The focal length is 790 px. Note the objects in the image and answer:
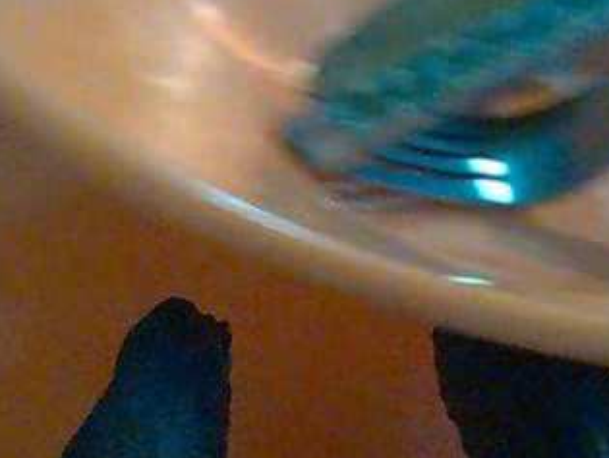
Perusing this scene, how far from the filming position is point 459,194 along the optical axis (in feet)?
0.43

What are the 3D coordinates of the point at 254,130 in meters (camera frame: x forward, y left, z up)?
(0.137, 0.009, 0.017)

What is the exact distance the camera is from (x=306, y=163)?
0.13 m

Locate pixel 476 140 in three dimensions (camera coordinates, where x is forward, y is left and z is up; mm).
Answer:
(135, -29, 15)

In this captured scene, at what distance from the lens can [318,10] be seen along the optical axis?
0.526ft

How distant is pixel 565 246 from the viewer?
0.424 feet

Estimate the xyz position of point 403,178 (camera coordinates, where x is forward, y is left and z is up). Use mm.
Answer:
(132, -16, 8)

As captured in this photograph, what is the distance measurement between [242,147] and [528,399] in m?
0.07

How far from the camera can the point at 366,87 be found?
136 mm

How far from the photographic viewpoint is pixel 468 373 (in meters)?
0.08

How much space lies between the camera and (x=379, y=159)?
0.13m

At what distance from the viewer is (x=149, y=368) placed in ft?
0.25

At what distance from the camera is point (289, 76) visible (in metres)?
0.15
